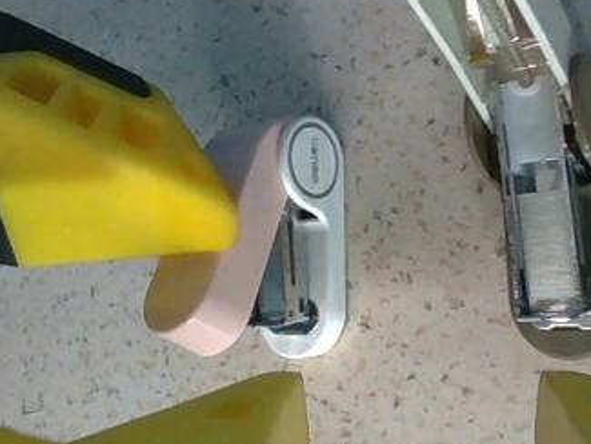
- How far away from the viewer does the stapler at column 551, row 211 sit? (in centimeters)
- I'd estimate 14.6 cm.
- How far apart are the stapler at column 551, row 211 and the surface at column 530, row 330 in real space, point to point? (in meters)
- I get 0.029 m.
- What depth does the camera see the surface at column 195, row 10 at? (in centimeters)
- Approximately 25.5 cm.
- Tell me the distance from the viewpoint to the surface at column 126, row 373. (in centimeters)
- Roughly 26.7 cm.
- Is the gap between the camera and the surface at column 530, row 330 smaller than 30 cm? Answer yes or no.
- Yes.
